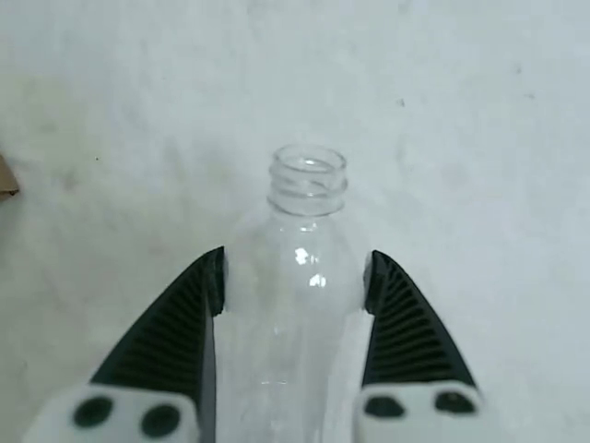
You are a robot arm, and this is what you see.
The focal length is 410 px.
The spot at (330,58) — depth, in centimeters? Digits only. 17.9
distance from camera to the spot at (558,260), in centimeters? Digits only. 18.1
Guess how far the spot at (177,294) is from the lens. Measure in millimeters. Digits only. 110
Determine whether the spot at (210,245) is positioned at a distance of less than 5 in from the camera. No
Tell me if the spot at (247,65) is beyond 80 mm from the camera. Yes
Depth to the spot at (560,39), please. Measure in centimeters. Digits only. 17.3
